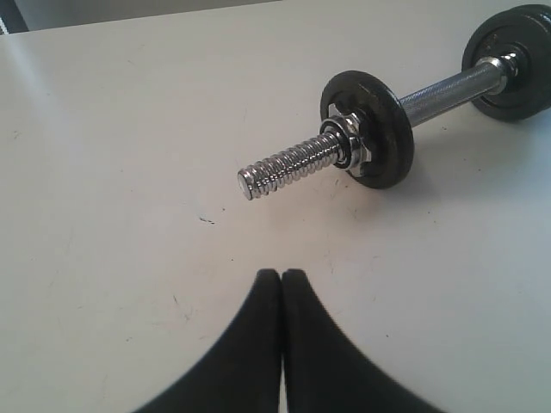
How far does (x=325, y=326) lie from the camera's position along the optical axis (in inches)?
3.39

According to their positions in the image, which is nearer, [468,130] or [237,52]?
[468,130]

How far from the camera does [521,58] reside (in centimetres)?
34.8

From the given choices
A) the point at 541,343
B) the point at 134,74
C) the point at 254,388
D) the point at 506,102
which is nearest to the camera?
the point at 254,388

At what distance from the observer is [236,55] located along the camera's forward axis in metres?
0.532

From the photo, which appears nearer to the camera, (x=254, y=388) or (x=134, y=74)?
(x=254, y=388)

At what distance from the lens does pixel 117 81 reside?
49.9 cm

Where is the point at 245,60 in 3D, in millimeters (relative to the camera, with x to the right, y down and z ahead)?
(-34, -155, 519)

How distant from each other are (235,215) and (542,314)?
0.652ft

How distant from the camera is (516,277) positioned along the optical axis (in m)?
0.256

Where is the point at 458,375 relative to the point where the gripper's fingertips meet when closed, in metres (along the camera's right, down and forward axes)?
(0.091, 0.062, 0.095)

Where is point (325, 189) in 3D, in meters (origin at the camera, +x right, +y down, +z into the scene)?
(0.039, 0.002, 0.327)

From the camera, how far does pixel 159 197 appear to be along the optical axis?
1.096ft

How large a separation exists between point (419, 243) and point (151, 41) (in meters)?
0.471

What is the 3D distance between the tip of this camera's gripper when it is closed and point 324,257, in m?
0.161

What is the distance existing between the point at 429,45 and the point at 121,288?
44.1cm

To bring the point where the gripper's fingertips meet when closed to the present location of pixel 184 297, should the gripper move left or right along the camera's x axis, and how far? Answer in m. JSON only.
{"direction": "left", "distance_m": 0.056}

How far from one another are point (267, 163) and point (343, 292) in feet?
0.296

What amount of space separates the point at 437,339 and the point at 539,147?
0.209 m

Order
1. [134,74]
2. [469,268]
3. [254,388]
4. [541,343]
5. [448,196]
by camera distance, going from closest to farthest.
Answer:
[254,388], [541,343], [469,268], [448,196], [134,74]

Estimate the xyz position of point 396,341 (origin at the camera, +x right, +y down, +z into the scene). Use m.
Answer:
(0.066, 0.083, 0.230)

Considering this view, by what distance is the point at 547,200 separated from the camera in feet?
0.992

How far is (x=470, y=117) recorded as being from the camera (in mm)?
390

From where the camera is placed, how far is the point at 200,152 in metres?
0.377

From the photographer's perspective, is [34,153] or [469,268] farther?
[34,153]

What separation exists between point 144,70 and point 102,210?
250mm

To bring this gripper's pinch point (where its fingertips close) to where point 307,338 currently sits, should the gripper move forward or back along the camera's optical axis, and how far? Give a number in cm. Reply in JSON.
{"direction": "back", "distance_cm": 3.9}
